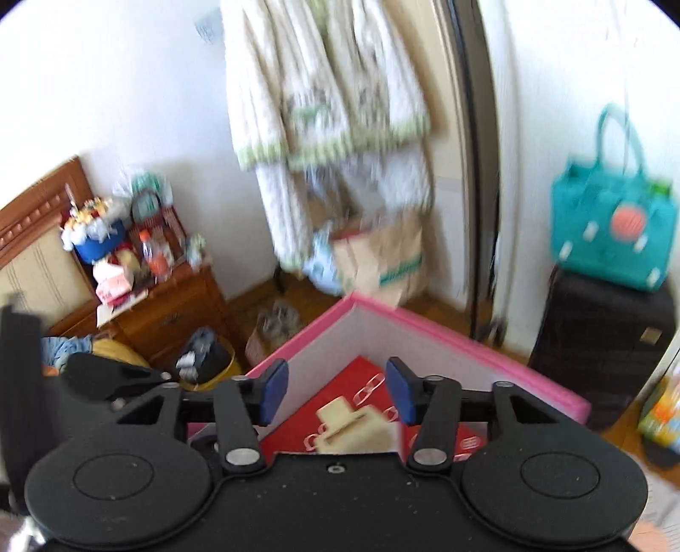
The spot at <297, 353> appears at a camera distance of 0.263 meters.
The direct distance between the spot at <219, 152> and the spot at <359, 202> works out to 0.709 meters.
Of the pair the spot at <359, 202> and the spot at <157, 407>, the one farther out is the spot at <359, 202>.
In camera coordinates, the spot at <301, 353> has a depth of 0.267 meters.
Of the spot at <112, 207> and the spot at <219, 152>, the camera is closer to the spot at <112, 207>.
